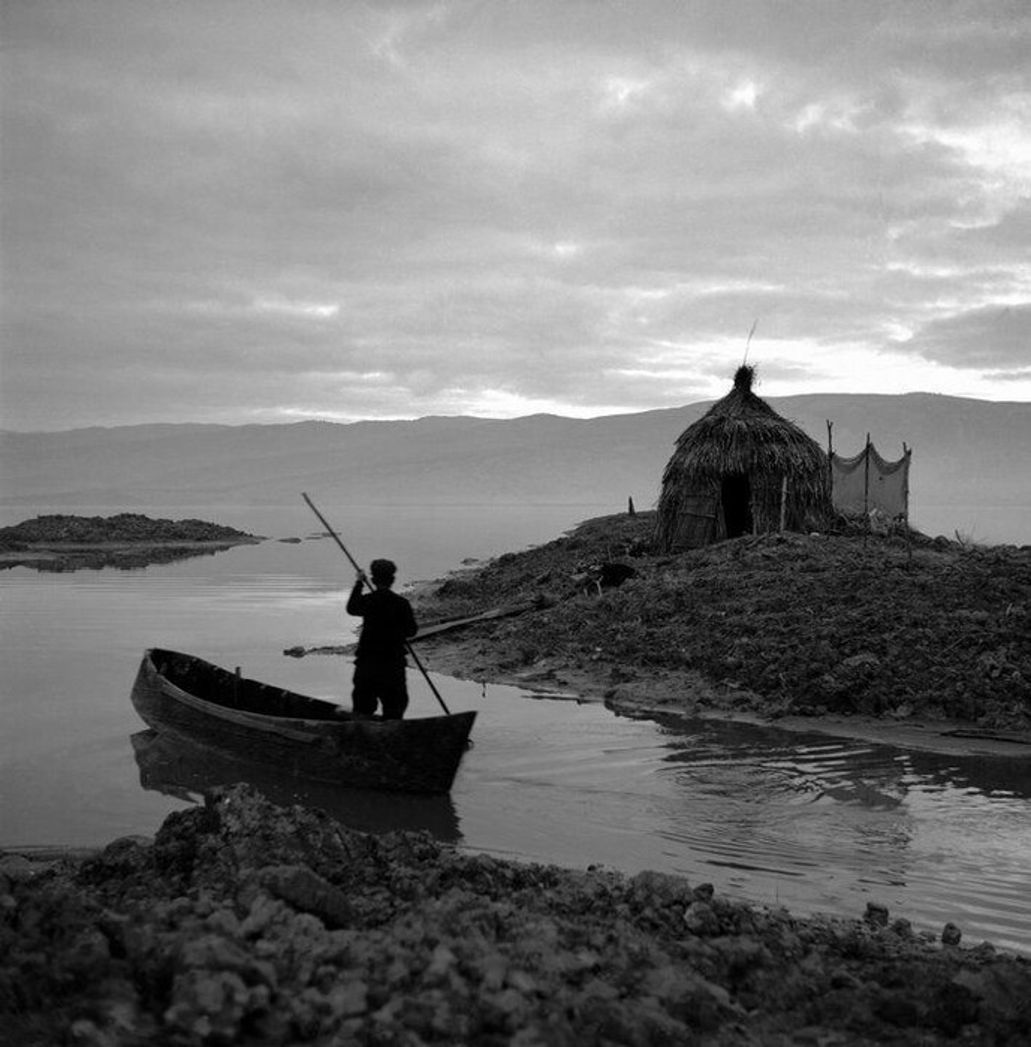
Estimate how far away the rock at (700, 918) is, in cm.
491.4
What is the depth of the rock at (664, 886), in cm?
526.6
